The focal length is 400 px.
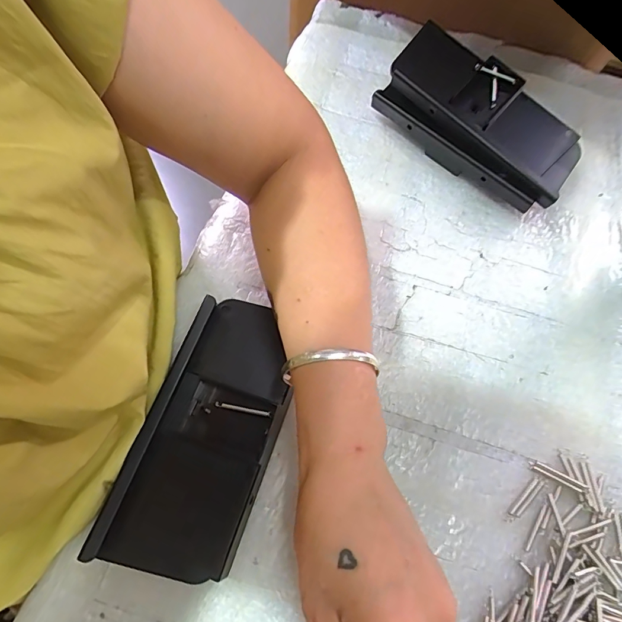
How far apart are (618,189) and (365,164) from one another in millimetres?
231

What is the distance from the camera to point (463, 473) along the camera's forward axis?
10.58 inches

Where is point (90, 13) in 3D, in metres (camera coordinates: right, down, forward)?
(-0.078, -0.105, 0.141)

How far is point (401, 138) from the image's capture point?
1.225ft

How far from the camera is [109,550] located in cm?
23.0

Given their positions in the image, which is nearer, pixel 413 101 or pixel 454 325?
pixel 454 325

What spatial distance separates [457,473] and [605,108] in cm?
39.1

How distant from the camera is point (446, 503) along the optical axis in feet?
0.860

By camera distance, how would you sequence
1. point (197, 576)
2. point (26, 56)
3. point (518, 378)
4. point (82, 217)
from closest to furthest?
point (26, 56) → point (82, 217) → point (197, 576) → point (518, 378)

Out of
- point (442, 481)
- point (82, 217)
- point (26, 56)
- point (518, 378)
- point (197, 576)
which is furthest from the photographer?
point (518, 378)

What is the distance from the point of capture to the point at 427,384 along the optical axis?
11.43 inches

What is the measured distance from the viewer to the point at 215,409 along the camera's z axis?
0.852ft

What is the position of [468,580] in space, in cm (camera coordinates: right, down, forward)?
(9.7, 16.7, 24.7)

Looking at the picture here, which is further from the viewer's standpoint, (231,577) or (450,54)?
(450,54)

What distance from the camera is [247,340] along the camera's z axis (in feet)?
0.922

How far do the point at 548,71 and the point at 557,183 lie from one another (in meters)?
0.158

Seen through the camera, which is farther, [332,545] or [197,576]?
[197,576]

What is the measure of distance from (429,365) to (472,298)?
6.8cm

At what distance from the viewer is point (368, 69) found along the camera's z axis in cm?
40.2

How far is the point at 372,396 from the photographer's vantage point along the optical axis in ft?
0.700

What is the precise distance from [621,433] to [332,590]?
24.2 centimetres

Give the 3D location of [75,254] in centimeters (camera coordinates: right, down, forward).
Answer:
(-9.1, -2.2, 15.4)

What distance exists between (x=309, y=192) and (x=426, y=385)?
0.160 meters
